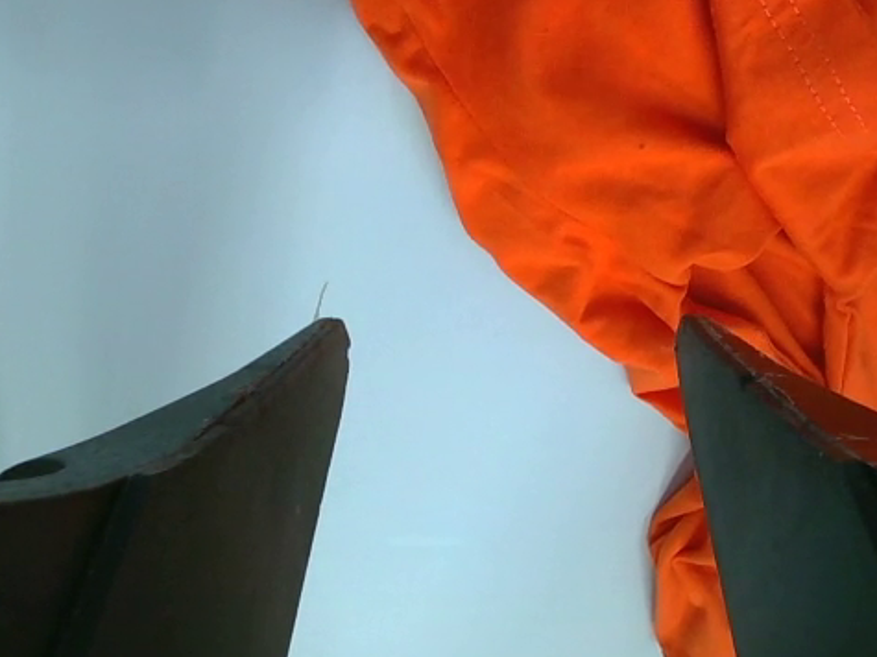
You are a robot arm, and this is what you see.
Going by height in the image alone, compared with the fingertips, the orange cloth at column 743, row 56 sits higher.
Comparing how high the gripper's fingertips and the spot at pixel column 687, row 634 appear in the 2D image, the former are higher.
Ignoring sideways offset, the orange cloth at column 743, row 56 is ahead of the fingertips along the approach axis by 7.3 centimetres.
